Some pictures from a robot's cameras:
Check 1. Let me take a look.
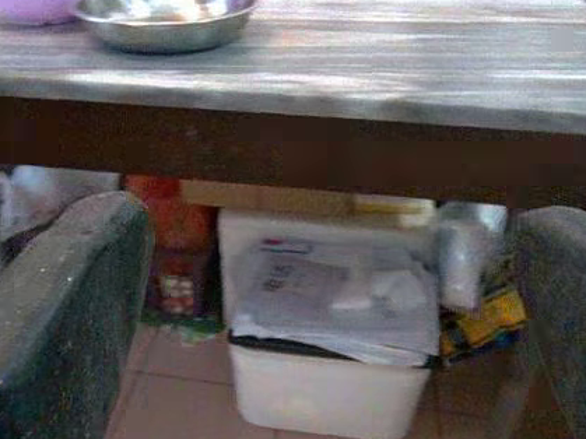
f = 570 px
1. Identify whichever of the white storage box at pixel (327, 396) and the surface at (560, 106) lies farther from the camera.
the white storage box at pixel (327, 396)
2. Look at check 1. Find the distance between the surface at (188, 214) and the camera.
about 41.5 inches
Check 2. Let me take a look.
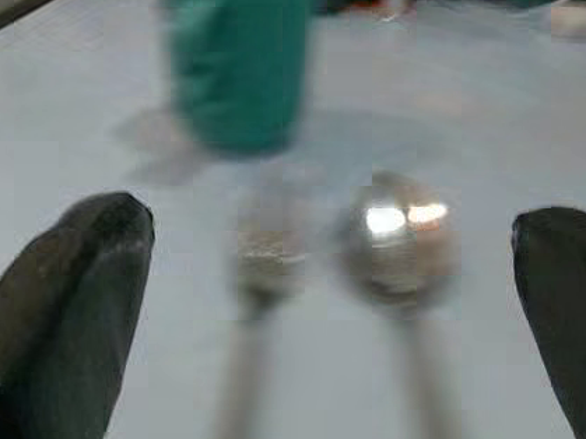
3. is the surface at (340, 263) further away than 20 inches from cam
no
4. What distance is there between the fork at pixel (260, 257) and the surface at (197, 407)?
about 2.8 inches
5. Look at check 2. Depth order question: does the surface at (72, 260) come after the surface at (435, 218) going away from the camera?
no
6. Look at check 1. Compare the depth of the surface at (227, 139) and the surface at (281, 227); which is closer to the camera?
the surface at (227, 139)
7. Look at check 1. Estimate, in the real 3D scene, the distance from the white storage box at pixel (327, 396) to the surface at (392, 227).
about 11.7 inches
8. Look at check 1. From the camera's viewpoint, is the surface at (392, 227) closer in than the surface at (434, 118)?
no
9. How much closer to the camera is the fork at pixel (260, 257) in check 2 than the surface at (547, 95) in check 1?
6.5 inches
